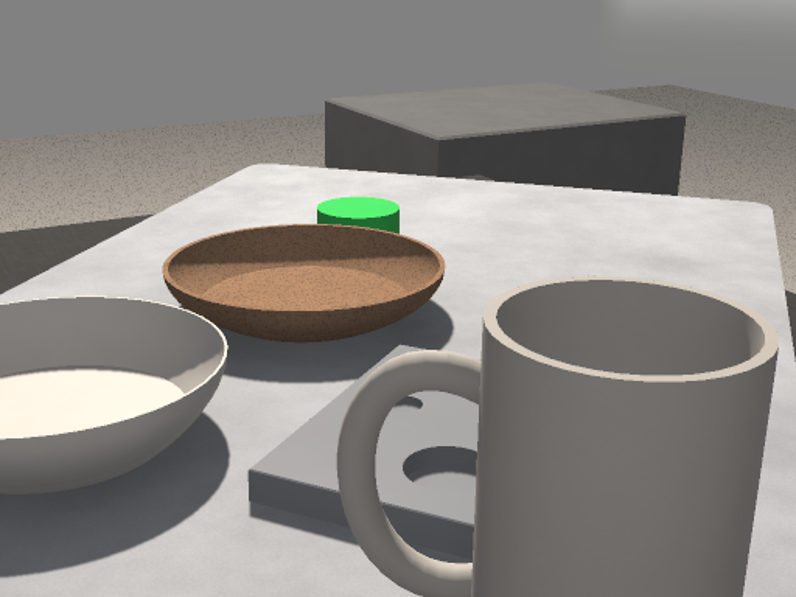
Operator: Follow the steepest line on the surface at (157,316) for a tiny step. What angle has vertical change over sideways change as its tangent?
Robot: 74 degrees
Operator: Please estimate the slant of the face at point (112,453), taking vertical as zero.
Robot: 31 degrees
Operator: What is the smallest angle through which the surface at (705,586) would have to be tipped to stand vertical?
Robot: 0 degrees
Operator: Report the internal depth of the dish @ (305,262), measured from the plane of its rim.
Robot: 1.9 cm
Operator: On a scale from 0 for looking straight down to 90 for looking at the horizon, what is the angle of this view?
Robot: 70 degrees
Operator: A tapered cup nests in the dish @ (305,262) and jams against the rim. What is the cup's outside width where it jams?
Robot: 13.3 cm
